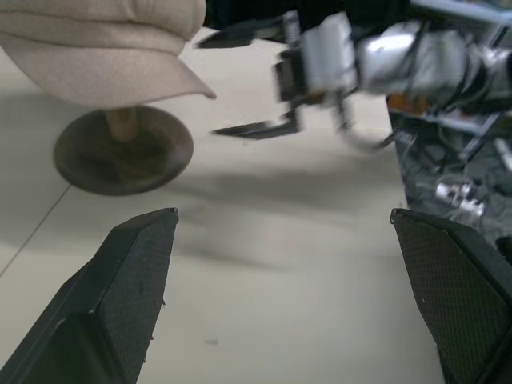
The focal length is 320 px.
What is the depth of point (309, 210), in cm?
35.2
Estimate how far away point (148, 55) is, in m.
0.253
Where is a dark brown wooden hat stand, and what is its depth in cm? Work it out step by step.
Position in the image: (122, 151)
Endpoints: (53, 158), (193, 145)
Span in the image = √((193 − 53)² + (158 − 145)²) = 141 px
Actual span ≈ 15.5 cm
Distance = focal length × actual span ÷ span in the image = 320 × 15.5 ÷ 141 = 35.2 cm
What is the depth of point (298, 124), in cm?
27.3
